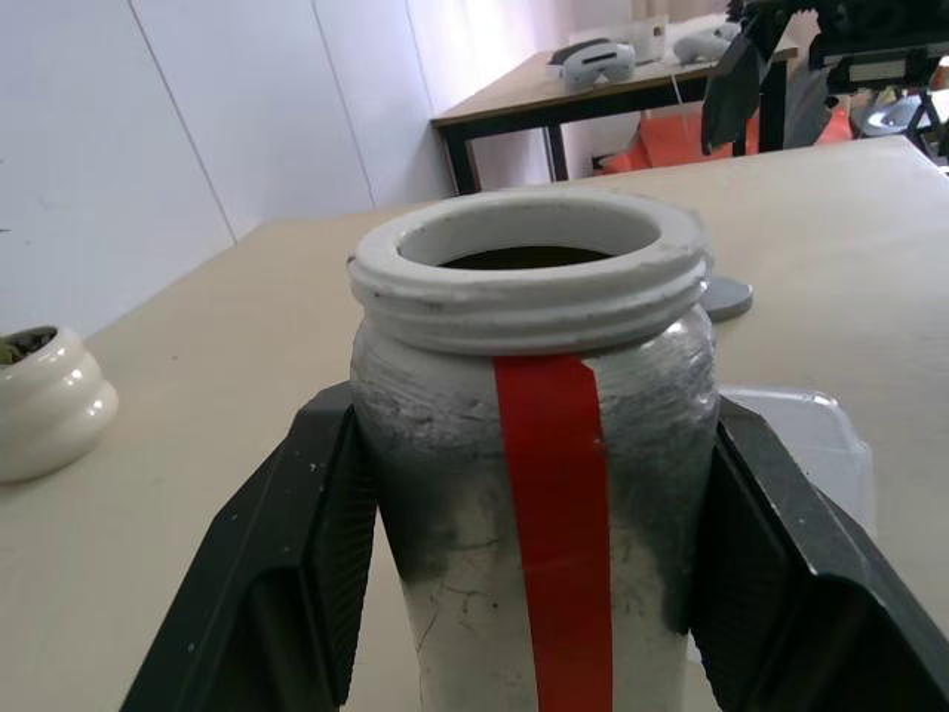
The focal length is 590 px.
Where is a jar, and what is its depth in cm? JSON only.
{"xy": [536, 399], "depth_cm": 6.0}
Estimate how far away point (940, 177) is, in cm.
47.2
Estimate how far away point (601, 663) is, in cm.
7.4
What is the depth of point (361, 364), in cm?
7.1
